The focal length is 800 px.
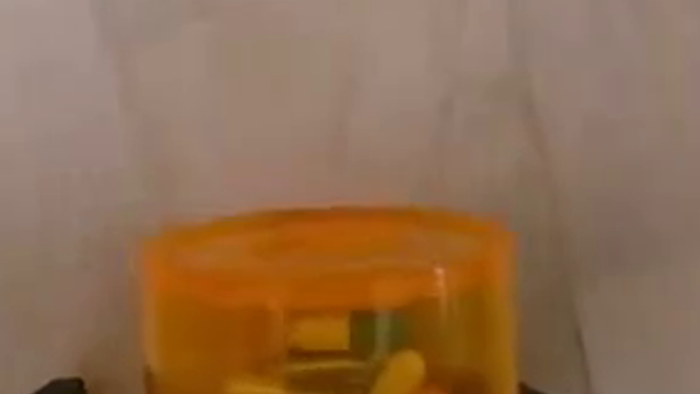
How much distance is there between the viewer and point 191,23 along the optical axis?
0.09 m

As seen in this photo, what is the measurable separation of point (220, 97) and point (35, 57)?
22mm

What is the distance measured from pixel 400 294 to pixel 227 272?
0.02m

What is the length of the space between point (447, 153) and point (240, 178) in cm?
2.5

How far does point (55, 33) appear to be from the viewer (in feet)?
0.30

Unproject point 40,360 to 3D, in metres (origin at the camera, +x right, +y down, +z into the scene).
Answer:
(-0.039, 0.021, 0.096)

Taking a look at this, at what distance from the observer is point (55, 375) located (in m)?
0.10

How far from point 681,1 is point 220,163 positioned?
0.06 m

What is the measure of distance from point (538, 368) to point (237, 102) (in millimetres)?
52

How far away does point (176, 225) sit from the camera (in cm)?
9.7

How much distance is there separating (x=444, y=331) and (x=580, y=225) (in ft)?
0.11

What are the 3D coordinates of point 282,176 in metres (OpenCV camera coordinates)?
(-0.008, -0.002, 0.098)

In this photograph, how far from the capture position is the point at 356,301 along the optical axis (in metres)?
0.07

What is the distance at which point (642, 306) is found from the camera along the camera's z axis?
109 millimetres

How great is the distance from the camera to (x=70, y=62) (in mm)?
92

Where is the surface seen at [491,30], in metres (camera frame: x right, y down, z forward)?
(0.016, -0.019, 0.100)

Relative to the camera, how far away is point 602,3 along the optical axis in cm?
10.2

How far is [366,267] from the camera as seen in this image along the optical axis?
7.8 centimetres
